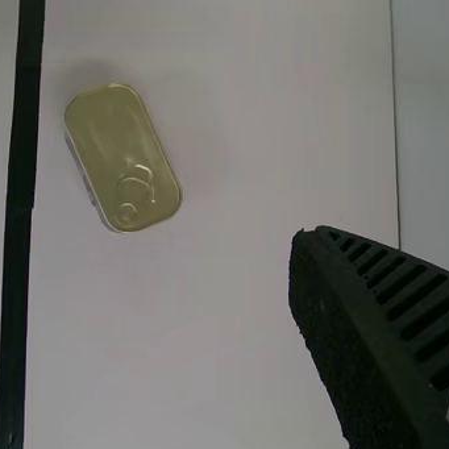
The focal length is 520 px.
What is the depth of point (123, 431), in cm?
37.0
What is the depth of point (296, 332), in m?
0.406
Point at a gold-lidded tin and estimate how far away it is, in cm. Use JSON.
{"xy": [113, 141], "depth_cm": 34.6}
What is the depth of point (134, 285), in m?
0.385
